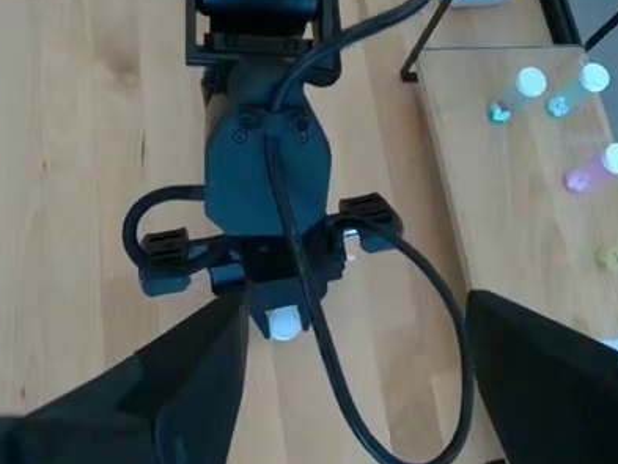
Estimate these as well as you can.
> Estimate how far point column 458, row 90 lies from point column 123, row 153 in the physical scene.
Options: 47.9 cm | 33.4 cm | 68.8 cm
33.4 cm
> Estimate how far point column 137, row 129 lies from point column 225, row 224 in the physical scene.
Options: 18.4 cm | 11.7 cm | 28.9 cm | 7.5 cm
28.9 cm
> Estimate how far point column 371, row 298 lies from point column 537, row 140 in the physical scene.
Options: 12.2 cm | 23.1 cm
23.1 cm
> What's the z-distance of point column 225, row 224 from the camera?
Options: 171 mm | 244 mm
244 mm
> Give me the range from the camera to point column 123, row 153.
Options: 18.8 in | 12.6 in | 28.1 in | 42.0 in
18.8 in
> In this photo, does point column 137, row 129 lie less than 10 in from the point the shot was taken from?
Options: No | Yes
No
